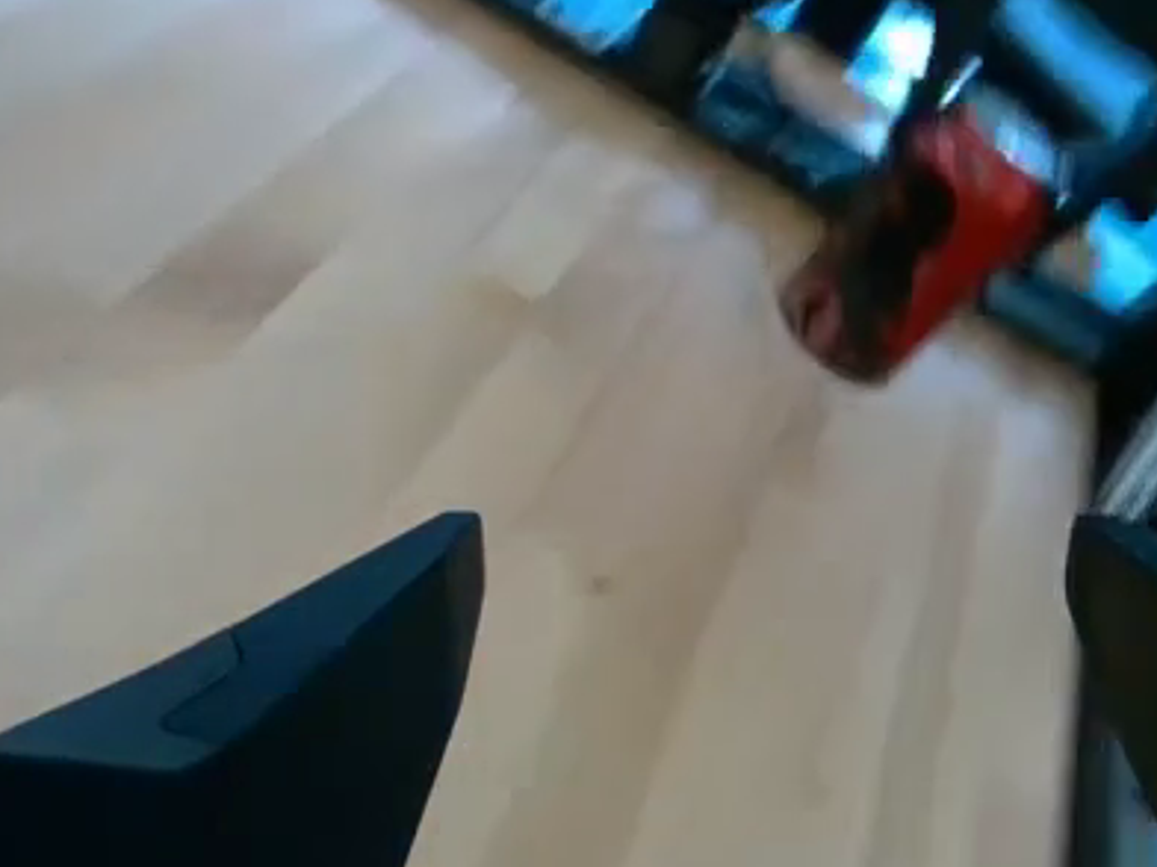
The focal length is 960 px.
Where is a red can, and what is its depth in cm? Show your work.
Position in the image: (948, 216)
Edge pixels: (814, 356), (1023, 135)
Size in pixels = sqrt((1023 - 814)^2 + (356 - 135)^2) = 304 px
True size: about 13.2 cm
Depth = focal length * true size / size in pixels = 960 * 13.2 / 304 = 41.7 cm
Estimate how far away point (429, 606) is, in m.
0.089
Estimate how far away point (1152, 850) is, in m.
0.446
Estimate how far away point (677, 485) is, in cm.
45.6
